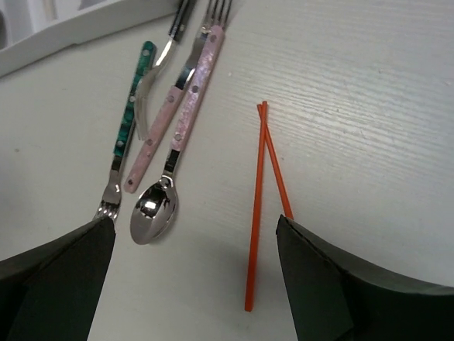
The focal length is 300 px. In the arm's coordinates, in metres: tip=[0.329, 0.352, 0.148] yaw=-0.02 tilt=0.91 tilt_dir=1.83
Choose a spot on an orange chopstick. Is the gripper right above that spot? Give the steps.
Orange chopstick: at (258, 193)
Where the gripper would land: (251, 205)
Error right in the image: about 0.007 m
Error up in the image: about 0.011 m
Image right, in the arm's axes = (cos(yaw), sin(yaw)) = (cos(-0.02), sin(-0.02)) = (1.000, -0.020)
Image up, in the arm's axes = (-sin(yaw), cos(yaw)) = (0.020, 1.000)
Move = error right * image right + error up * image up = 0.007 * (1.000, -0.020) + 0.011 * (0.020, 1.000) = (0.007, 0.011) m
Target = tip + move = (0.329, 0.352) + (0.007, 0.011) = (0.336, 0.363) m
Distance to move = sqrt(0.007^2 + 0.011^2) = 0.013 m
Lined up (within 0.02 m)? 0.013 < 0.02, so yes
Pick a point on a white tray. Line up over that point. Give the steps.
White tray: at (31, 36)
Where the gripper would land: (251, 205)
Error right in the image: about -0.213 m
Error up in the image: about 0.166 m
Image right, in the arm's axes = (cos(yaw), sin(yaw)) = (cos(-0.02), sin(-0.02)) = (1.000, -0.020)
Image up, in the arm's axes = (-sin(yaw), cos(yaw)) = (0.020, 1.000)
Move = error right * image right + error up * image up = -0.213 * (1.000, -0.020) + 0.166 * (0.020, 1.000) = (-0.210, 0.170) m
Target = tip + move = (0.329, 0.352) + (-0.210, 0.170) = (0.119, 0.522) m
Distance to move = sqrt((-0.210)^2 + 0.170^2) = 0.270 m
Lined up to begin with (within 0.02 m)? 0.270 >= 0.02, so no
